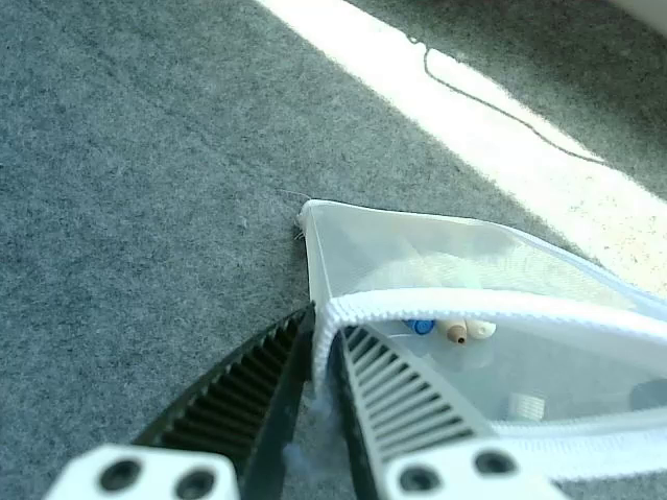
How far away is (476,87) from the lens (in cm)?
35.2

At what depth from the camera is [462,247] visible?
0.970 feet

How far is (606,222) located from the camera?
0.329 metres

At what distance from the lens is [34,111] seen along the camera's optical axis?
1.041 ft

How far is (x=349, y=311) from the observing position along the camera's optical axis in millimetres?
117

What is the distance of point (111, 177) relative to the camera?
30.9 centimetres

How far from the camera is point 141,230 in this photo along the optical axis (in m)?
0.300

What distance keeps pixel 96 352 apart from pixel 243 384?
0.214 meters

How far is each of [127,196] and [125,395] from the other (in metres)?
0.123

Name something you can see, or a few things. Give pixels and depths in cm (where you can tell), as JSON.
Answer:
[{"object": "white mesh pouch", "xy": [469, 261]}, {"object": "grey carpet", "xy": [136, 187], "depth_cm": 30.8}]

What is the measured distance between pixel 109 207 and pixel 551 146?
0.308m

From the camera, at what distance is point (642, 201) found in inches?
13.22

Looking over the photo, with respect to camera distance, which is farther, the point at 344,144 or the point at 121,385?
the point at 344,144

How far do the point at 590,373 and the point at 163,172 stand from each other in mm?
293

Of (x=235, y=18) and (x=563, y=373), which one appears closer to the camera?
(x=563, y=373)

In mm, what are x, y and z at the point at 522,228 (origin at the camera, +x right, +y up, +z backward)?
(129, 15, -323)

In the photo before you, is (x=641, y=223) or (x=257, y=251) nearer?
(x=257, y=251)

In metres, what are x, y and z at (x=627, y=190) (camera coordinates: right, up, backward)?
(0.210, 0.042, -0.338)
